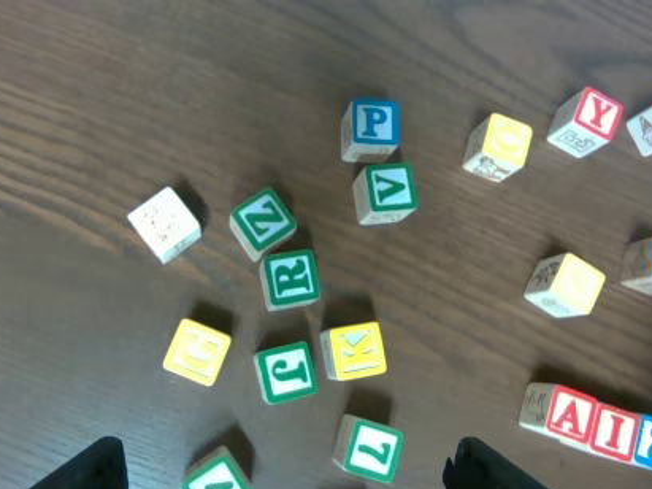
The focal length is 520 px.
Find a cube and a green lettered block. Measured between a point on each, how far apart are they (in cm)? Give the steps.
Cube: at (500, 137), depth ≈ 32.9 cm
Green lettered block: at (286, 372), depth ≈ 29.2 cm
Gap across the image ≈ 19.9 cm
Depth gap = 32.9 - 29.2 = 3.7 cm
Straight-line distance = sqrt(gap across the image^2 + depth gap^2) = sqrt(19.9^2 + 3.7^2) = 20.2 cm
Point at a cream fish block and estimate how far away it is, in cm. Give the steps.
Location: (568, 280)
Edge pixels: (551, 315), (578, 259)
Size in pixels = sqrt((578 - 551)^2 + (315 - 259)^2) = 62 px
Real size ≈ 4.0 cm
Distance = focal length * real size / size in pixels = 520 * 4.0 / 62 = 33.5 cm
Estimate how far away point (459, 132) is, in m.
0.360
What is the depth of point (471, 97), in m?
0.366
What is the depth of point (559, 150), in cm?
36.8
